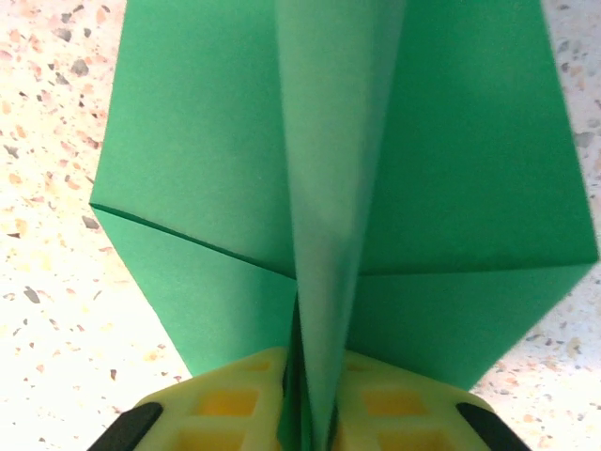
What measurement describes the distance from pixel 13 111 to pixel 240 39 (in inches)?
2.16

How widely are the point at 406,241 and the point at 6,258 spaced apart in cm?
9.9

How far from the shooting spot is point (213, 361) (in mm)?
95

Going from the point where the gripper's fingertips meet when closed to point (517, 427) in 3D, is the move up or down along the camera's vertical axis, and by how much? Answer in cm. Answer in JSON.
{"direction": "down", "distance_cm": 2.0}

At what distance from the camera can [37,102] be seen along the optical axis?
0.269 ft

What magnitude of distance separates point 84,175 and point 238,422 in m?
0.066

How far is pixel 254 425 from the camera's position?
0.186 feet

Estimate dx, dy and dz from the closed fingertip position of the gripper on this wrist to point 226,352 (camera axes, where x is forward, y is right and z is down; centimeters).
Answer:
(0.1, -2.1, -0.3)

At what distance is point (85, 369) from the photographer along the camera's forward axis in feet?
0.325

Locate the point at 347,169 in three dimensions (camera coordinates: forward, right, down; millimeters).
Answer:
(76, 10, -12)

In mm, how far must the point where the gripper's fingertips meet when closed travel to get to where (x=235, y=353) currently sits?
19

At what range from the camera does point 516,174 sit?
7.9cm

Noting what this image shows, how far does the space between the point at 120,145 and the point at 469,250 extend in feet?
0.268

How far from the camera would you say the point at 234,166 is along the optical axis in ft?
0.269

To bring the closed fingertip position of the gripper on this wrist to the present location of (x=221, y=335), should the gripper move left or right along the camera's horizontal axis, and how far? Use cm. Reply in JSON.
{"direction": "left", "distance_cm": 2.2}

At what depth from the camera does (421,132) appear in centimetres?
7.8

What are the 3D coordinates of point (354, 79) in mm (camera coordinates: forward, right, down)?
(72, 10, -30)

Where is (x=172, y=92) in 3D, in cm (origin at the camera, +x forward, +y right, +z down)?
(7.8, -2.8, -2.9)

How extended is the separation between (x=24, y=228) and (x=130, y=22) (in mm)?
56

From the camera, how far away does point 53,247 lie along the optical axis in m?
0.091

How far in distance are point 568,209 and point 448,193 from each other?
0.027m

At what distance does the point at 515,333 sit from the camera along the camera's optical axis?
0.290 ft
